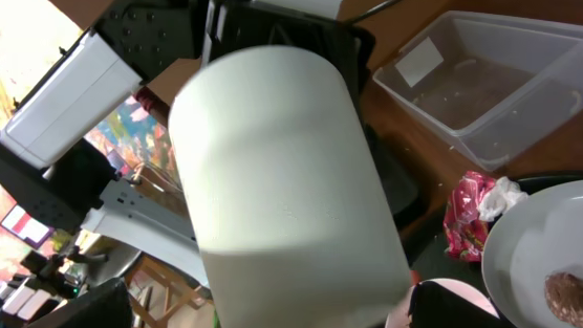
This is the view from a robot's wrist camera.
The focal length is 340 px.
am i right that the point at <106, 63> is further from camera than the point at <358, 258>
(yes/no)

yes

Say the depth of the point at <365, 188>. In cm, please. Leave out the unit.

10.6

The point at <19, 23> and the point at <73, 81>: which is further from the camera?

point at <19, 23>

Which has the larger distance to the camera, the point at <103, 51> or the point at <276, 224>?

point at <103, 51>

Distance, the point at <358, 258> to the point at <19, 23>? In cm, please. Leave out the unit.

292.2

